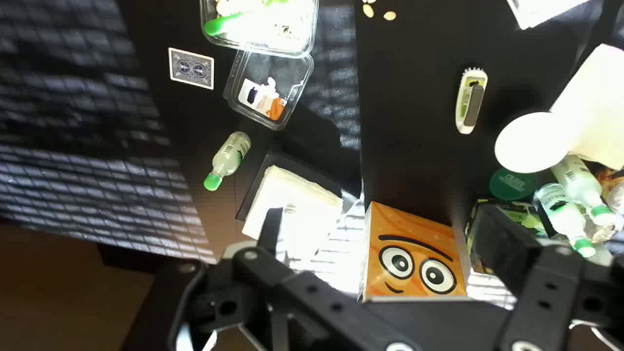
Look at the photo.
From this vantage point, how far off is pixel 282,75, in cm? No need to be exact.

68 centimeters.

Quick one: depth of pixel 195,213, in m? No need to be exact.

0.93 meters.

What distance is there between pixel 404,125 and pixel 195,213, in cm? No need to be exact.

58 centimeters.

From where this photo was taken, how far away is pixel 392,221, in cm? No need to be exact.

78 centimeters.

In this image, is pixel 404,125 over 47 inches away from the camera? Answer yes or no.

No.

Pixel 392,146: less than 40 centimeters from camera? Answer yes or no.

No.

